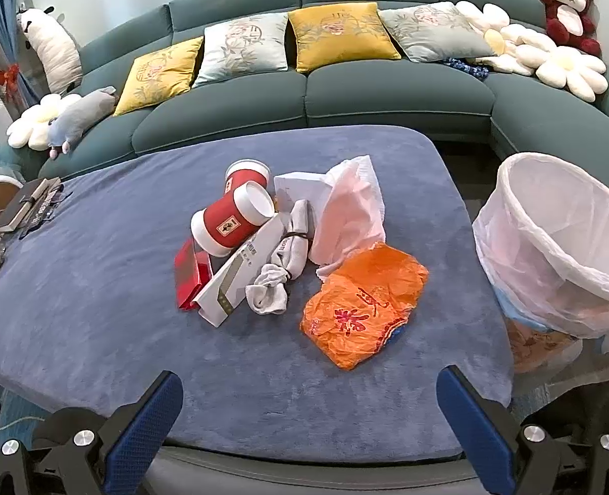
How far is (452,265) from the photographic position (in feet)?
1.11

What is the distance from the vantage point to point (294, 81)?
1.07 meters

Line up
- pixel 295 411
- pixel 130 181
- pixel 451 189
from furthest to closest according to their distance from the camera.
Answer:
pixel 130 181 → pixel 451 189 → pixel 295 411

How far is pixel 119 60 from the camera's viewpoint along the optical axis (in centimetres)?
135.2

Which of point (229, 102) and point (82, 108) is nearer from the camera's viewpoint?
point (229, 102)

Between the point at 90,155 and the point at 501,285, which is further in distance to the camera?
the point at 90,155

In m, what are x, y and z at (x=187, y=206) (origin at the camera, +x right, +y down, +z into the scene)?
(-0.198, -0.072, 0.498)

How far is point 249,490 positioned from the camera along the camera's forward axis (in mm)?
201

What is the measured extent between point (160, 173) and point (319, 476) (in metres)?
0.62

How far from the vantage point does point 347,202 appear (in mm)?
324

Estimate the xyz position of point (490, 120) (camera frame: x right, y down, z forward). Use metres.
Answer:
(0.668, -0.480, 0.918)

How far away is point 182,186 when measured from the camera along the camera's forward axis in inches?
21.58

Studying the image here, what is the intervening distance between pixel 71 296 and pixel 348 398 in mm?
447

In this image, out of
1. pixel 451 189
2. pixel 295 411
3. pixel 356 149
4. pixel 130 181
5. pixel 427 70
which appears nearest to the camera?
pixel 295 411

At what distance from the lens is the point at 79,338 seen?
1.110 feet

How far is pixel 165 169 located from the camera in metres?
0.61

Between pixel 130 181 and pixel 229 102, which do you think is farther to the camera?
pixel 229 102

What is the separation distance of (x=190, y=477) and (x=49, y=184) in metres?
0.98

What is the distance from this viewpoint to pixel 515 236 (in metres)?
0.26

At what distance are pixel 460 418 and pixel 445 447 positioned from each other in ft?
0.61

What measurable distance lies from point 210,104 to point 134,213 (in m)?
0.71

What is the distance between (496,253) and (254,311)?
0.28 m

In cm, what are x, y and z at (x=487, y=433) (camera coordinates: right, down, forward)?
(5.2, 5.1, 6.4)
